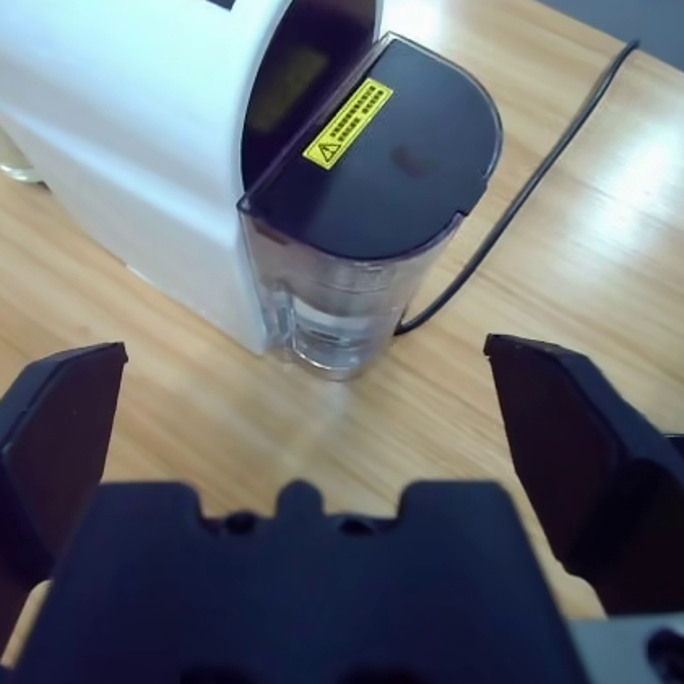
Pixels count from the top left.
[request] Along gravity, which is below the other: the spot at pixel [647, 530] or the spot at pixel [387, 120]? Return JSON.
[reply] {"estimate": "spot at pixel [387, 120]"}
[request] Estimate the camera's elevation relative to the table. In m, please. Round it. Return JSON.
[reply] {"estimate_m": 0.32}
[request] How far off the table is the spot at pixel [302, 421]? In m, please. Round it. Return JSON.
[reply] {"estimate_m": 0.00}
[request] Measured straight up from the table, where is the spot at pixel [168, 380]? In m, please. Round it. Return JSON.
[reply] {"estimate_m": 0.00}
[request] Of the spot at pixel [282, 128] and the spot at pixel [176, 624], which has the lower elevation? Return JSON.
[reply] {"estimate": "spot at pixel [282, 128]"}
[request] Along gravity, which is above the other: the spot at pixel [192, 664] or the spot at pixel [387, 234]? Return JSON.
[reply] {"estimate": "spot at pixel [192, 664]"}
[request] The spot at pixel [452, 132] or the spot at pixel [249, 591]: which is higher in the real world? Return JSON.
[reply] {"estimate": "spot at pixel [249, 591]"}
